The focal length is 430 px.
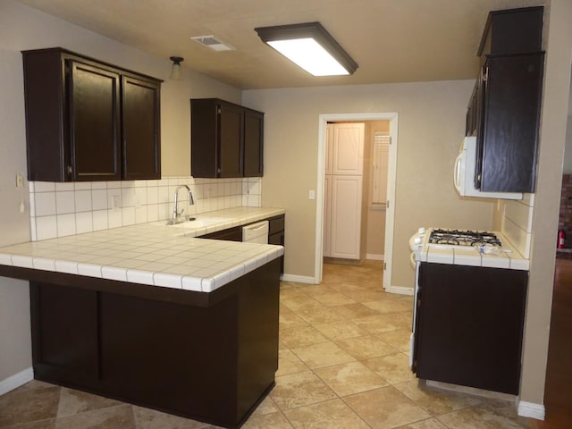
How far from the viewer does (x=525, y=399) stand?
98.3 inches

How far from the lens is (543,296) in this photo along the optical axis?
241cm

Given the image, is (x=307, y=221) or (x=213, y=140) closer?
(x=213, y=140)

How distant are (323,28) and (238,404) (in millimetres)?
2437

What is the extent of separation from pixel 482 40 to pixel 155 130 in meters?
2.47

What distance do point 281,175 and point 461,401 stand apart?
11.0 ft

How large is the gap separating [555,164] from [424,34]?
1.34 meters

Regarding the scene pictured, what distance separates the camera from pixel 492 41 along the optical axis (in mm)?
2498

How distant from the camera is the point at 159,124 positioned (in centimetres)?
333

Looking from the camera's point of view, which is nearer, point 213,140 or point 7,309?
point 7,309

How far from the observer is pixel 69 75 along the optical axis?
2.55 metres

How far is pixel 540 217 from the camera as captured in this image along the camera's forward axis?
2375mm

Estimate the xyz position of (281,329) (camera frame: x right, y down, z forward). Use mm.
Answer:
(-44, 1021, 3812)

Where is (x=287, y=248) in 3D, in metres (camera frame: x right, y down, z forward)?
(0.02, 0.42, 5.43)

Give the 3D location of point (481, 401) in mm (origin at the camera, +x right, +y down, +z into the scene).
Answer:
(1211, 1161, 2658)

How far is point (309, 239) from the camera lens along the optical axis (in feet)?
17.5

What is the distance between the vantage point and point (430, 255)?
265cm

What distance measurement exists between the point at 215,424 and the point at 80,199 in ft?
5.89

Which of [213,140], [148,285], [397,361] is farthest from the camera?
[213,140]

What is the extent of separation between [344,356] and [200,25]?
2.63 m

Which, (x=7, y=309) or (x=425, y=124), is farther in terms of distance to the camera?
(x=425, y=124)

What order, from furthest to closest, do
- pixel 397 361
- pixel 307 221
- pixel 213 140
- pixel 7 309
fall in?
pixel 307 221 → pixel 213 140 → pixel 397 361 → pixel 7 309

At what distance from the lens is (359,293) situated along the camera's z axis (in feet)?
16.3
